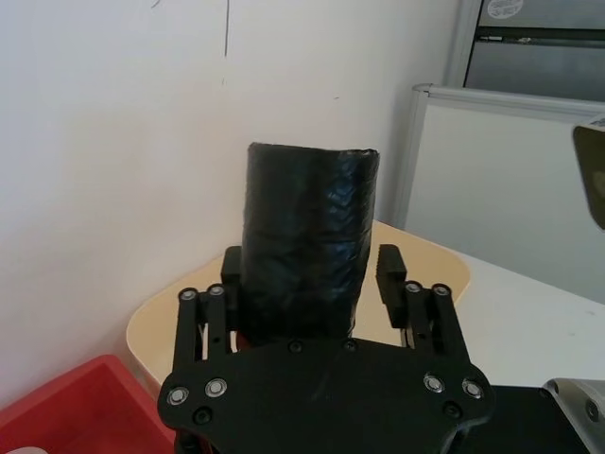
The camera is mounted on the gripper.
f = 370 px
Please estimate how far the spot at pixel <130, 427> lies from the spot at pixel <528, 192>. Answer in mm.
733

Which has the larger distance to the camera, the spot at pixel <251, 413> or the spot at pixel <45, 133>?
spot at pixel <45, 133>

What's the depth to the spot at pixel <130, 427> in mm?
352

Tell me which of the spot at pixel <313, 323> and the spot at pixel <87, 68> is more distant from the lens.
spot at pixel <87, 68>

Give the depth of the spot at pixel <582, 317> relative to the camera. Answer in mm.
504

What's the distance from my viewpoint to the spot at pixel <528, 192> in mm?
697

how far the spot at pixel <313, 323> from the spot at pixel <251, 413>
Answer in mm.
50

